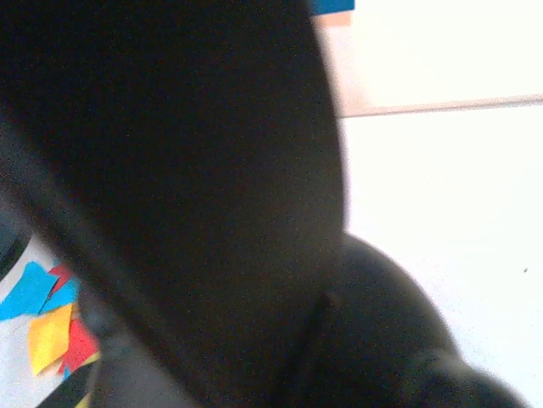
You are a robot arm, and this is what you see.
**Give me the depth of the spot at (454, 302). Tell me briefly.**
Roughly 276 mm from the viewpoint.

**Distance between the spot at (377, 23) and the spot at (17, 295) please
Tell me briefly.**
Somewhere around 508 mm.

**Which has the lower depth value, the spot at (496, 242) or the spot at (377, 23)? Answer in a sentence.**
The nearer one is the spot at (496, 242).

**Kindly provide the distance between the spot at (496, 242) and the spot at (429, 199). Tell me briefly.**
Straight line: 72 mm.

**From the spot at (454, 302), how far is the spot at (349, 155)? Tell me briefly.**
Around 203 mm.

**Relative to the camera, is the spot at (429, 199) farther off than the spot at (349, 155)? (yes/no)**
No.

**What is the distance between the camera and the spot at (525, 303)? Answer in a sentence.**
It's roughly 265 mm from the lens.

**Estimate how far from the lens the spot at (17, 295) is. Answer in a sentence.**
Its depth is about 367 mm.

